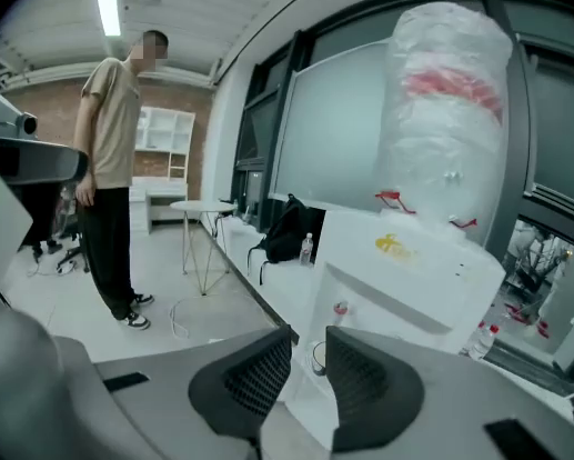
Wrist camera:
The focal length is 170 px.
(1) Find the distance between the surface at column 234, row 93 and the surface at column 180, row 177. Report lengths in m. Answer in JSON.
Solution: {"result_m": 1.78}
(2) How far off is the red tap at column 338, row 311 from whoever took this picture? Report lengths in m. Answer in JSON.
Solution: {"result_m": 0.30}
